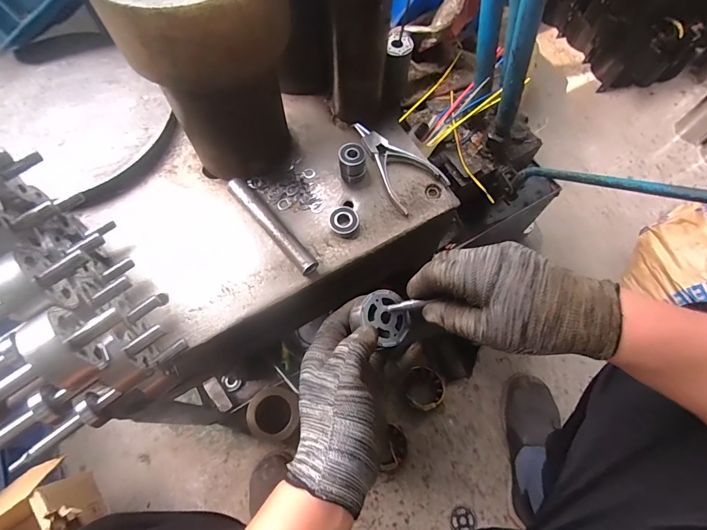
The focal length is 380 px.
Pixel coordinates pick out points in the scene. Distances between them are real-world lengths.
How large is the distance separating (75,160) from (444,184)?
1.403ft

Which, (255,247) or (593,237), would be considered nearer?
(255,247)

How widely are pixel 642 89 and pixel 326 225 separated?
123.4cm

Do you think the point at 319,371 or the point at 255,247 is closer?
the point at 319,371

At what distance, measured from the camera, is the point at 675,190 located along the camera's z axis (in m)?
0.348

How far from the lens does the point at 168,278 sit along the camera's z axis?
1.438ft

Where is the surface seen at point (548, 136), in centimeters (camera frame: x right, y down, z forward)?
(55.3, -36.5, 108.6)

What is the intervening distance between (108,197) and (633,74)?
4.450ft

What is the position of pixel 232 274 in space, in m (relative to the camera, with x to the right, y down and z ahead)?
(-0.144, 0.011, 0.456)

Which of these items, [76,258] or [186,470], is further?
[186,470]

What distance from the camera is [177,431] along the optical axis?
74.6 centimetres

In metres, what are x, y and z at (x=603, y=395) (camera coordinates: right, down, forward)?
(0.289, 0.151, 0.444)

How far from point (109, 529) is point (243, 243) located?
11.39 inches

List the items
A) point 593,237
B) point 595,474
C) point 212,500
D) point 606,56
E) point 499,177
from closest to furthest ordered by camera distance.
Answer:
point 595,474
point 499,177
point 212,500
point 593,237
point 606,56

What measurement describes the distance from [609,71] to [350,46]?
1.107 meters

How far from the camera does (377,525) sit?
698mm

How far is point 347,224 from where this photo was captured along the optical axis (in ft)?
1.393

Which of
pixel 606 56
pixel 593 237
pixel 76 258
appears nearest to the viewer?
pixel 76 258

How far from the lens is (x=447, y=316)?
326mm

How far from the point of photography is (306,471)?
0.269m

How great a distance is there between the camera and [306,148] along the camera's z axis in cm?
48.0

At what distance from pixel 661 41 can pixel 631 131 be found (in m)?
0.242

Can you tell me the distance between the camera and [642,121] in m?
1.098
